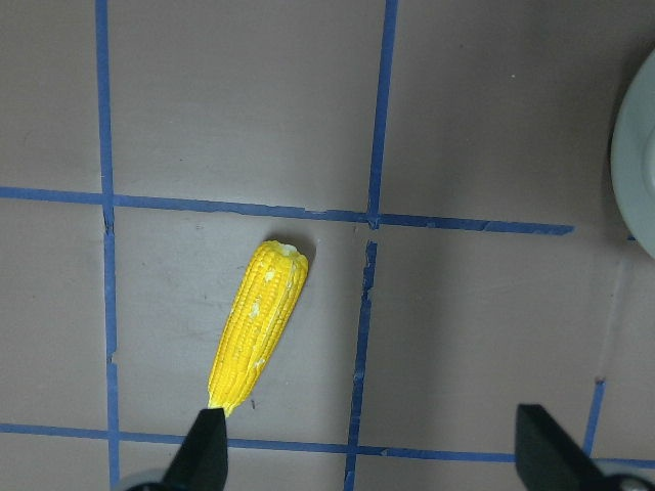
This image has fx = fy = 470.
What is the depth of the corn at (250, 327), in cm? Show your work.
Real size: about 4.7 cm
Edge pixels: (228, 318), (278, 338)
Size in the image = sqrt((278 - 228)^2 + (338 - 318)^2) = 54 px
Depth = focal length * real size / size in the image = 470 * 4.7 / 54 = 40.9 cm
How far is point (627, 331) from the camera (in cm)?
45.6
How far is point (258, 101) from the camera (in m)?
0.41
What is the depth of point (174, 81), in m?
0.40
